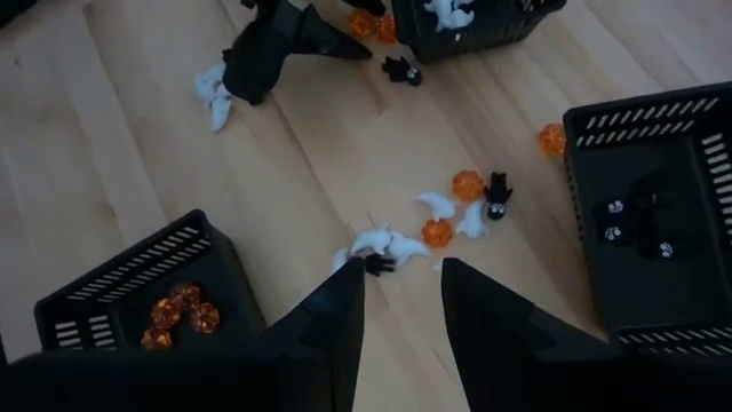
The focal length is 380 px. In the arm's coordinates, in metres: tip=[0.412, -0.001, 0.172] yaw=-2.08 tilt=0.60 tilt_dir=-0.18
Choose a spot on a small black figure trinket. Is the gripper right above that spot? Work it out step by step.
Small black figure trinket: pixel (499, 193)
Where the gripper would land: (432, 280)
Gap right in the picture ~ 0.050 m
Gap up in the picture ~ 0.061 m
Picture right, in the arm's axes = (cos(yaw), sin(yaw)) = (cos(-2.08), sin(-2.08)) = (-0.487, -0.873)
Picture up, in the arm's axes = (-sin(yaw), cos(yaw)) = (0.873, -0.487)
Move = gap right * picture right + gap up * picture up = 0.050 * (-0.487, -0.873) + 0.061 * (0.873, -0.487) = (0.029, -0.073) m
New position = tip + move = (0.412, -0.001) + (0.029, -0.073) = (0.441, -0.074) m
Distance to move = sqrt(0.029**2 + (-0.073)**2) = 0.079 m
Lined up (within 0.02 m)? 0.079 >= 0.02, so no
